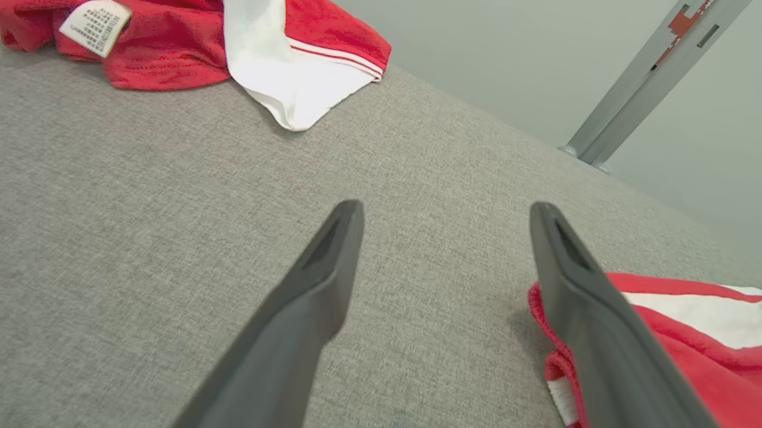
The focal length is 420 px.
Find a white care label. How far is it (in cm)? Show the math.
Pixel: (99, 17)
Opposite edges: (76, 9), (118, 34)
Size in the image = √((118 − 76)² + (34 − 9)²) = 49 px
Physical size ≈ 2.5 cm
Depth = focal length × physical size ÷ size in the image = 420 × 2.5 ÷ 49 = 21.4 cm
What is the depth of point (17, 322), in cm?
13.8
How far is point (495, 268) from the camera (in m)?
0.239
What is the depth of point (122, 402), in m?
0.135
